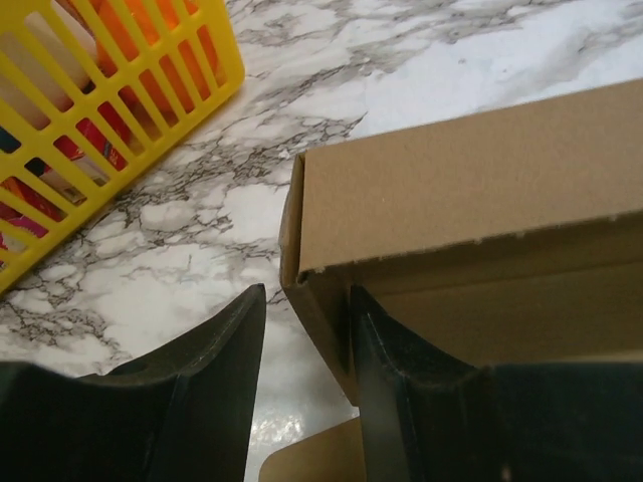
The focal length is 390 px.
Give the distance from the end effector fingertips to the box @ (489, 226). 76 millimeters
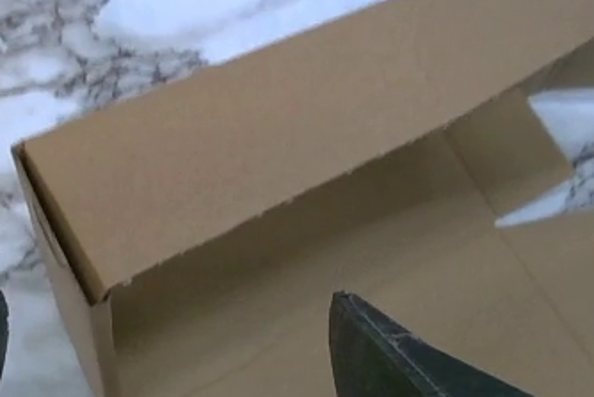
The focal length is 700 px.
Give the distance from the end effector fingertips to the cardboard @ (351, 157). 61 millimeters
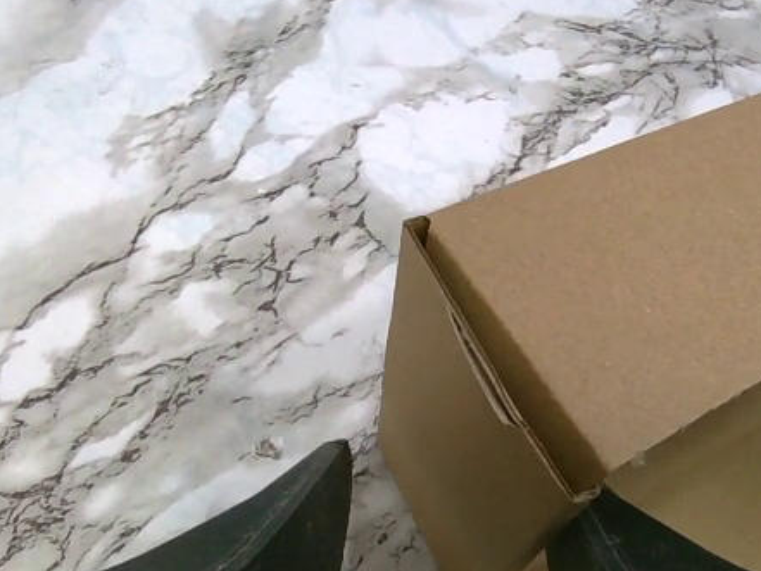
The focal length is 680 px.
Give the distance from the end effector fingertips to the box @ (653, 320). 64 millimeters
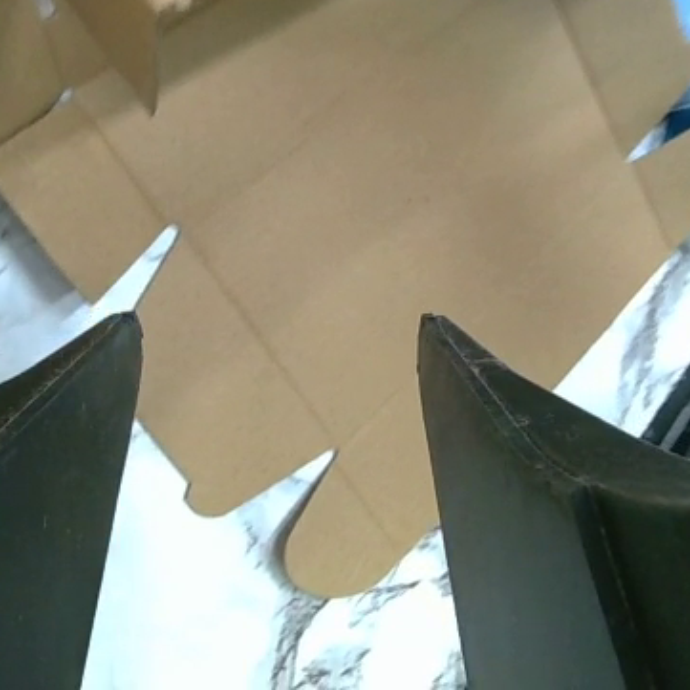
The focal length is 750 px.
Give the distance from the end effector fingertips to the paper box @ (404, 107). 138 millimeters
